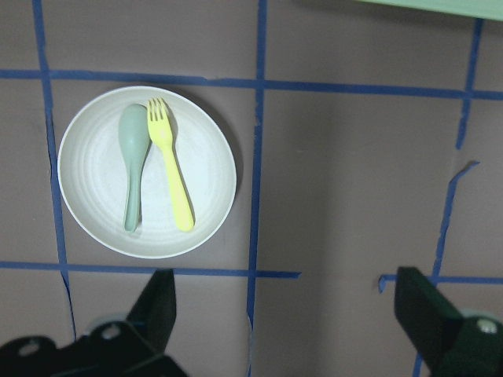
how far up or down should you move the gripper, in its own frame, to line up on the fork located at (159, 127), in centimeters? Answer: Go 5.2cm up.
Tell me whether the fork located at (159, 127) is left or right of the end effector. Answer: Pretty sure it's left.
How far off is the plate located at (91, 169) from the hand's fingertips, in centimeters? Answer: About 35.1cm from the plate located at (91, 169).
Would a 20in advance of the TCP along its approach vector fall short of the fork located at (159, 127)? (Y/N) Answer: N
